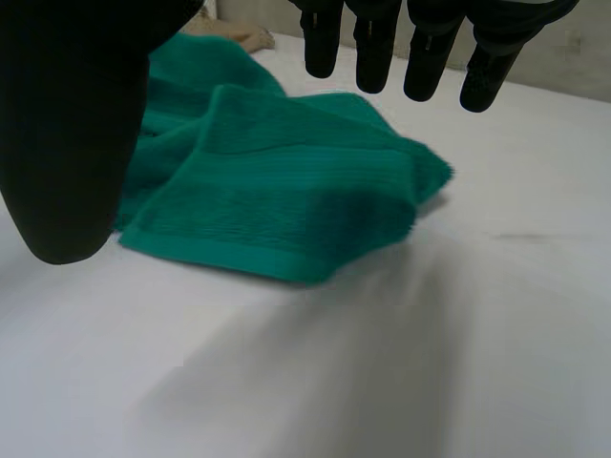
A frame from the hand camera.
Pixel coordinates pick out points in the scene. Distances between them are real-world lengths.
dist point (502, 131) to point (339, 75) = 11 in
point (265, 371) depth from viewpoint = 7 in
point (177, 239) camera depth = 9 in
point (499, 321) range from camera = 8 in
nearest pick (point (502, 131), point (267, 274)) = point (267, 274)
